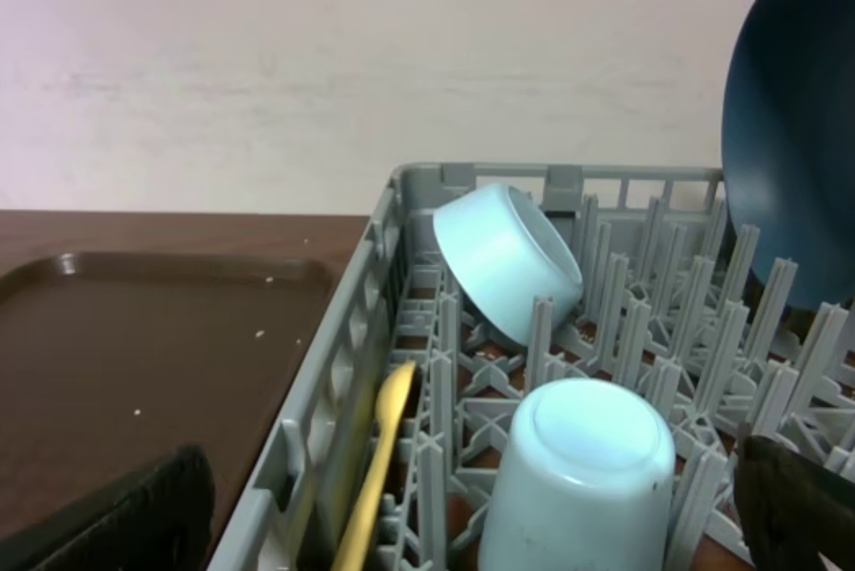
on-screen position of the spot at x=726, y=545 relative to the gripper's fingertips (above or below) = below
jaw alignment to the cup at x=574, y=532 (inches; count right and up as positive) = [+1.4, -2.8]
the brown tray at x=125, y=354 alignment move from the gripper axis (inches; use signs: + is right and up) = [-9.8, -5.1]
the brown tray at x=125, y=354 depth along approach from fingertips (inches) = 10.2
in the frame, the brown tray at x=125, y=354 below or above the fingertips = above
